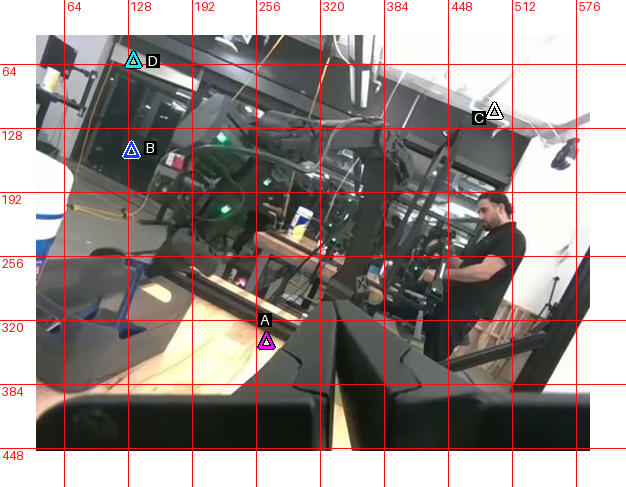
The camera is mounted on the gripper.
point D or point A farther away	Point D
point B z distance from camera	4.5 m
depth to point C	3.9 m
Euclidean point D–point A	4.9 m
